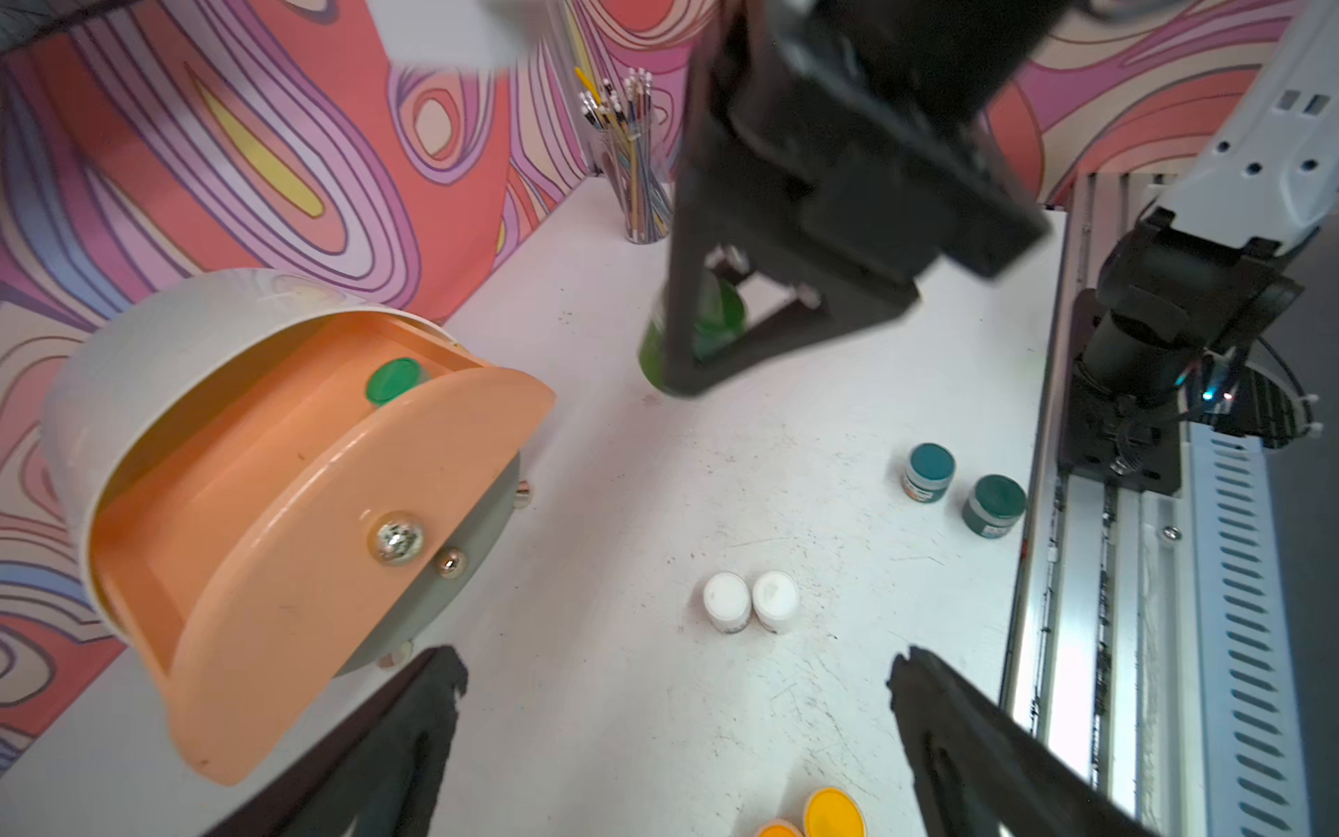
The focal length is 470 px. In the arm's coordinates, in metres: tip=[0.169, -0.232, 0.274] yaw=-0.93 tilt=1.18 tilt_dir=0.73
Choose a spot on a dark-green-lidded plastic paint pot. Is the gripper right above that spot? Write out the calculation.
Dark-green-lidded plastic paint pot: pixel (997, 501)
Where the gripper would land: (766, 783)
Error right in the image ≈ 0.184 m
Error up in the image ≈ 0.147 m
Image right, in the arm's axes = (cos(yaw), sin(yaw)) = (cos(-0.93), sin(-0.93)) = (0.598, -0.802)
Image up, in the arm's axes = (-sin(yaw), cos(yaw)) = (0.802, 0.598)
Move = error right · image right + error up · image up = 0.184 · (0.598, -0.802) + 0.147 · (0.802, 0.598) = (0.228, -0.060) m
New position = tip + move = (0.169, -0.232) + (0.228, -0.060) = (0.397, -0.292) m
Length of the move = √(0.228² + (-0.060)²) = 0.236 m
Lined up (within 0.02 m)? 0.236 ≥ 0.02, so no
